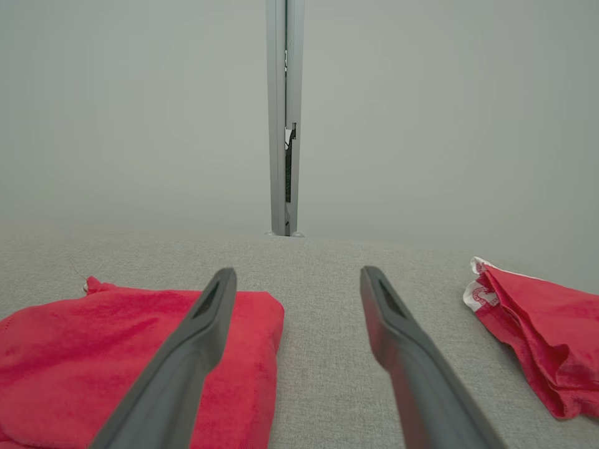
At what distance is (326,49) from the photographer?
1.734 ft

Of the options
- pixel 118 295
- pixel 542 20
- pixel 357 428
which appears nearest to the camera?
pixel 357 428

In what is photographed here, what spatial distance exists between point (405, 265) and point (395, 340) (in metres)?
0.363

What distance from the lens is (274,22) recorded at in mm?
508

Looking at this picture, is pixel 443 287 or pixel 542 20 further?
pixel 542 20

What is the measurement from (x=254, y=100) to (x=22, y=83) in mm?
480

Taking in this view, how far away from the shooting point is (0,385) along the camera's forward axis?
0.197 meters

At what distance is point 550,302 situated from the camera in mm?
288

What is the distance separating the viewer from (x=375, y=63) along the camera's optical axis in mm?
536

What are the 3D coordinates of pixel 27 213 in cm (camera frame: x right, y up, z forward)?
(-67.9, 2.7, 72.9)

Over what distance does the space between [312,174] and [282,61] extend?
0.724ft

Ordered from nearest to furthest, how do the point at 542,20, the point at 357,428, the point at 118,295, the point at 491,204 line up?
1. the point at 357,428
2. the point at 118,295
3. the point at 542,20
4. the point at 491,204

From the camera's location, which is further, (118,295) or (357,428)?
(118,295)

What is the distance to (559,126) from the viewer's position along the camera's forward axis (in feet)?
1.883

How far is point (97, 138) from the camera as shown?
631 mm

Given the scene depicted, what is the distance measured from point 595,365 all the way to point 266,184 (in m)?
0.557

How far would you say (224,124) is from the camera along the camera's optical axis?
1.972ft

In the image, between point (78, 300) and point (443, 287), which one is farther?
point (443, 287)

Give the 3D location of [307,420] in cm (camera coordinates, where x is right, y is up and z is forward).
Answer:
(0.6, -13.9, 21.5)

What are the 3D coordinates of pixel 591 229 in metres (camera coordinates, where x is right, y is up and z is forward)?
(0.655, -0.010, 0.673)

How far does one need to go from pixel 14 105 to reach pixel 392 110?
77.6 centimetres

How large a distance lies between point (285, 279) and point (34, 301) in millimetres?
284

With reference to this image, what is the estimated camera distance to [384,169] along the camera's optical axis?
627 millimetres
